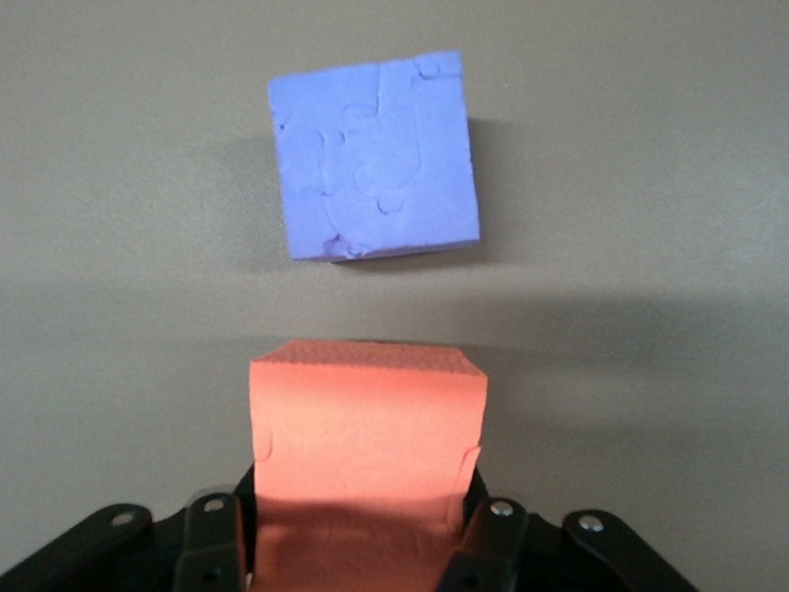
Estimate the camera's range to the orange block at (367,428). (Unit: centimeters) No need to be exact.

12 cm

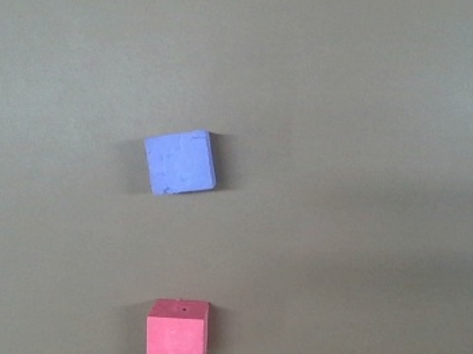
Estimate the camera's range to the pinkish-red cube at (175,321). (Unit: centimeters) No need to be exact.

54 cm

